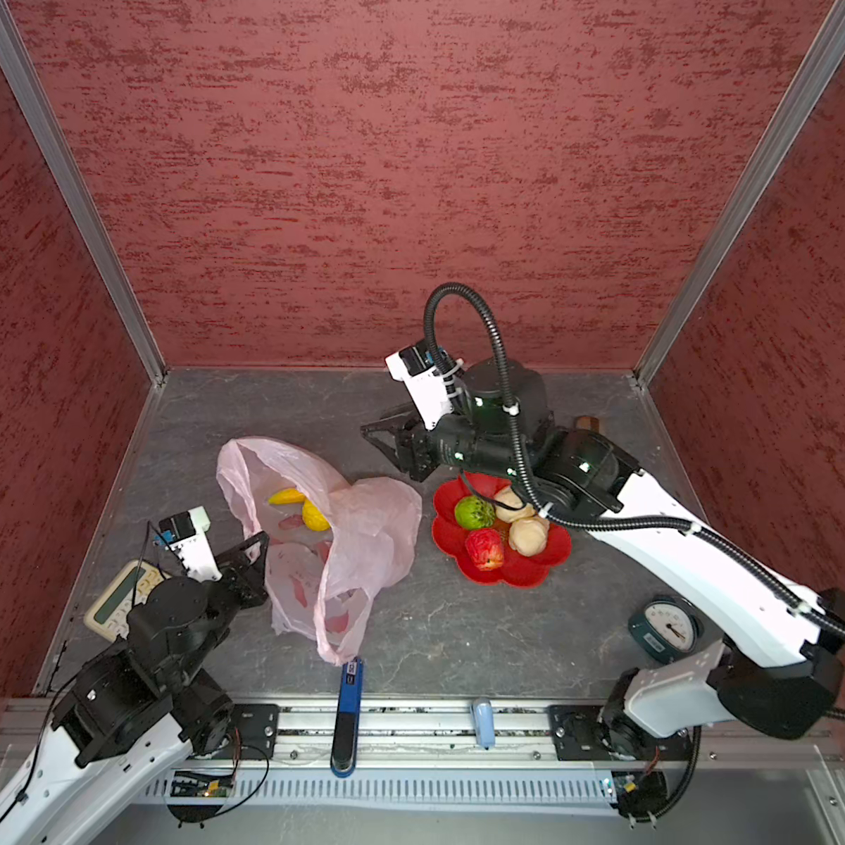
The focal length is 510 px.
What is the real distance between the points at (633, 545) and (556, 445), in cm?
11.0
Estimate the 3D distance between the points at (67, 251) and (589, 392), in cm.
112.8
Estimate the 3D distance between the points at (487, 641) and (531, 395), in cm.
55.6
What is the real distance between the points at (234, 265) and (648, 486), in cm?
88.1
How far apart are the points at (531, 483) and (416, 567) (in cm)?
49.5
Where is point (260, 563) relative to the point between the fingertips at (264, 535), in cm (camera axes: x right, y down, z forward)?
0.3, 2.9, -3.7
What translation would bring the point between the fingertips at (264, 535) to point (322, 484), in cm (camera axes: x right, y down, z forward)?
7.4, -6.4, 5.0
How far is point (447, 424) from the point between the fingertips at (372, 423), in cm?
11.9
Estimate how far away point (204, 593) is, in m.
0.517
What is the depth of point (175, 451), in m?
1.088
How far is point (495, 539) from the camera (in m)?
0.892
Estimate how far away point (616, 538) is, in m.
0.462
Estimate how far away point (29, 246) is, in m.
0.821
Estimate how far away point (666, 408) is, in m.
1.215
